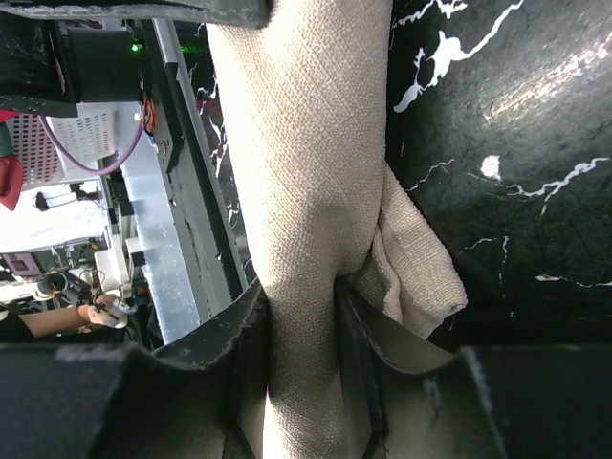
I want to know the distance between the gripper fingertips and the napkin near (297,143). (Unit: millimeters) Answer in JSON.

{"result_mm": 65}

